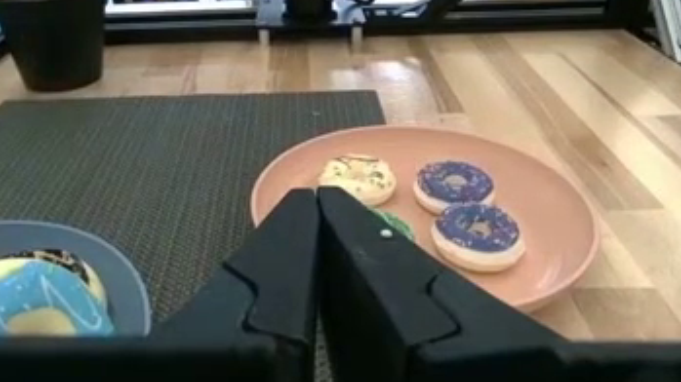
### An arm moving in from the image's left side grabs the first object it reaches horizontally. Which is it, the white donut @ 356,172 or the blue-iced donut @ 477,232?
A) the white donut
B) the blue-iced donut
A

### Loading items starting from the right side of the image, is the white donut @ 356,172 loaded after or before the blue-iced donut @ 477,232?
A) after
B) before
A

